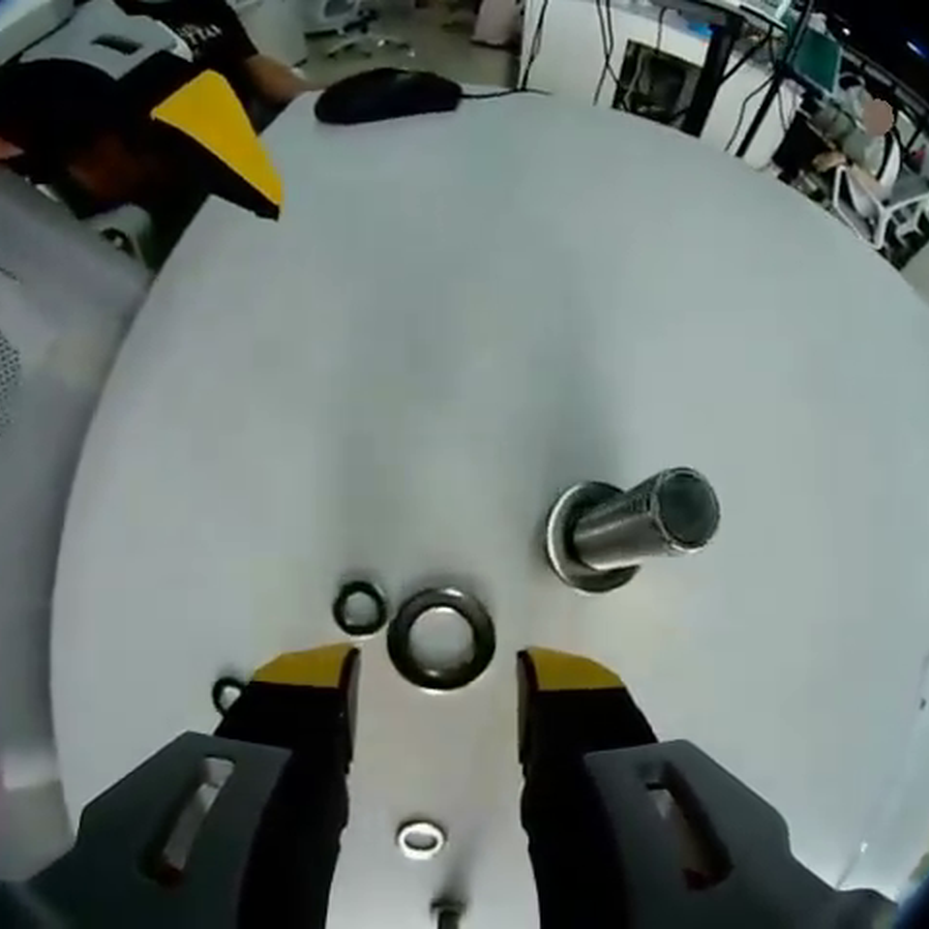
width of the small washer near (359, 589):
1.8cm
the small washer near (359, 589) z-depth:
13.1cm
